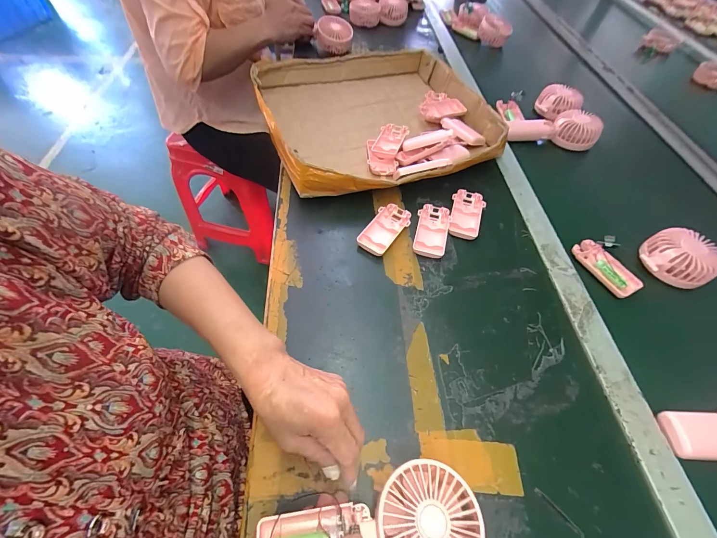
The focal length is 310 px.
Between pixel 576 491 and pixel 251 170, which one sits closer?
pixel 576 491

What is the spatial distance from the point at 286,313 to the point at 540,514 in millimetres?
334

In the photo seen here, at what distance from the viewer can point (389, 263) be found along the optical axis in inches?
17.73

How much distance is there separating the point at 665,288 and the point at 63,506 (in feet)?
2.270

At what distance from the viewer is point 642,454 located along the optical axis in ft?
1.085

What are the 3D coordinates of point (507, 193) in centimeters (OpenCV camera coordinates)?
(25.9, -13.1, 54.7)

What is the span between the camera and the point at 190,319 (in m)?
0.298

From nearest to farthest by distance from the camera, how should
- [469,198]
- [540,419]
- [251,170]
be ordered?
[540,419] < [469,198] < [251,170]

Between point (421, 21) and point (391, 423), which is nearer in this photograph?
point (391, 423)

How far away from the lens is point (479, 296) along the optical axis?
431 mm

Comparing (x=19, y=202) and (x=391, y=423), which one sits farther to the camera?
(x=391, y=423)

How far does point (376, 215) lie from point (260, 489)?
1.204 feet

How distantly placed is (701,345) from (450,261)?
36.4 centimetres

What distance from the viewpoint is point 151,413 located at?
0.773ft

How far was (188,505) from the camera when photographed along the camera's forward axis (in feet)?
0.934

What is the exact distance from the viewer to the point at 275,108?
63.4cm

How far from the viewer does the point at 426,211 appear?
49.7 centimetres

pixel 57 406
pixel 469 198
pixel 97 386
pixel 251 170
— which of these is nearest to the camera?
pixel 57 406

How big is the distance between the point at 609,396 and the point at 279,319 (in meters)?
0.399

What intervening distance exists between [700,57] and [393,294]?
1398 millimetres

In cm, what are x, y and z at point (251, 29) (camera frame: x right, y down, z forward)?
(-23.9, -53.5, 70.3)

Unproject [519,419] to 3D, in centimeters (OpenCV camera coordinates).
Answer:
(17.8, 16.6, 34.8)

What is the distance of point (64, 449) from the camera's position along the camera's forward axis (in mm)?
180
